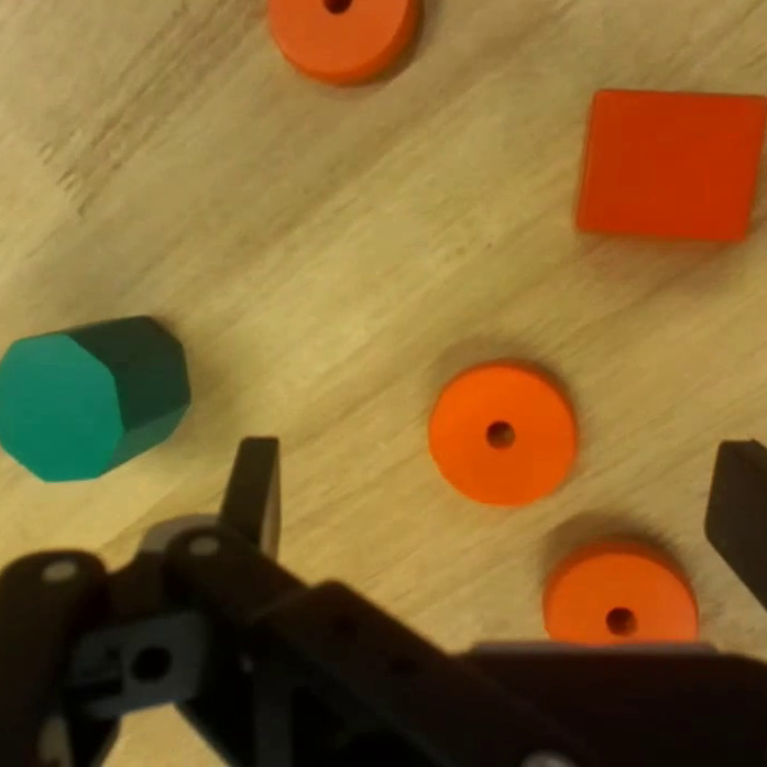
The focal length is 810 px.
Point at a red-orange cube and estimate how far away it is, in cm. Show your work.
Location: (671, 166)
Edges: (584, 156), (758, 171)
Size in pixels = √((758 − 584)² + (171 − 156)²) = 175 px
Physical size ≈ 3.3 cm
Distance = focal length × physical size ÷ size in pixels = 810 × 3.3 ÷ 175 = 15.3 cm
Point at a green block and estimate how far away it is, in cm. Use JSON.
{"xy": [55, 409], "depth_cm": 20.0}
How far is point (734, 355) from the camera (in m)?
0.195
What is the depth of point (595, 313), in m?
0.201
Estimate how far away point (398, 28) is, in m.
0.190
